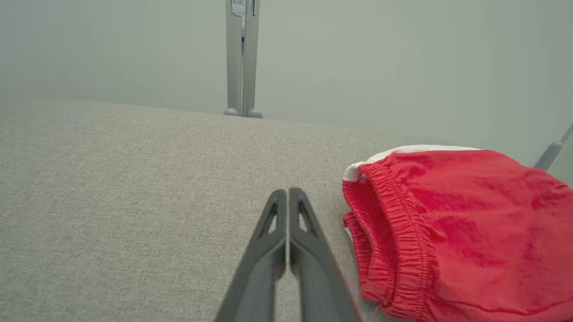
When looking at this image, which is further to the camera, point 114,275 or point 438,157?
point 438,157

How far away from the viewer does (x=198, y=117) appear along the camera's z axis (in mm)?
402

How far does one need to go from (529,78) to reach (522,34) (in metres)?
0.13

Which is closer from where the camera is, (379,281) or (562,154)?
(379,281)

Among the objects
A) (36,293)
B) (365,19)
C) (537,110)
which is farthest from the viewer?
(537,110)

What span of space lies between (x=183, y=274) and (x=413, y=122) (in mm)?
742

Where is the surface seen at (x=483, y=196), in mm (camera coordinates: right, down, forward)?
(149, 27, 210)

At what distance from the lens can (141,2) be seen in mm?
582

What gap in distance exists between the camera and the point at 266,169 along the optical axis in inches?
11.55

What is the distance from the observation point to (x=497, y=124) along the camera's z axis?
79.3 cm

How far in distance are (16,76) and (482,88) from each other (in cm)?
117.9

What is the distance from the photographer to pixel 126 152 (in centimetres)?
29.0

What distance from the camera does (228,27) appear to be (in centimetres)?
61.9

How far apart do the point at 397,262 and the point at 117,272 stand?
0.19 metres

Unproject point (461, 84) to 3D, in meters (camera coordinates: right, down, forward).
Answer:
(0.445, -0.194, 0.716)

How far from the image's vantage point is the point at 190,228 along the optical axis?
215 millimetres

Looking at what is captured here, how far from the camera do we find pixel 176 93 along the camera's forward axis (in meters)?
0.70

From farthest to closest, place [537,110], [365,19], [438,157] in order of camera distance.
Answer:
[537,110] → [365,19] → [438,157]

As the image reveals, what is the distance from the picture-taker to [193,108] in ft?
2.38

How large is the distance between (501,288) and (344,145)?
239 mm

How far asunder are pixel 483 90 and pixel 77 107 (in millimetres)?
887

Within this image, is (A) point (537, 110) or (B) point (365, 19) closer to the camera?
(B) point (365, 19)

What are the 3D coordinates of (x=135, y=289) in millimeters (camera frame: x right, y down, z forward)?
(-99, 84, 171)
